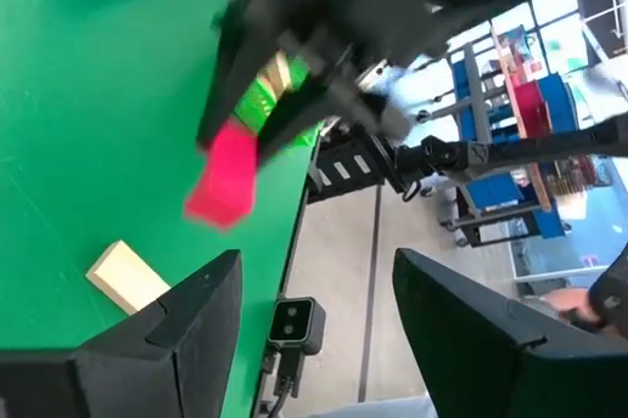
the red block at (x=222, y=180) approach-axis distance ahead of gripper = 108 millimetres
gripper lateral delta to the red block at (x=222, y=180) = 41 millimetres left
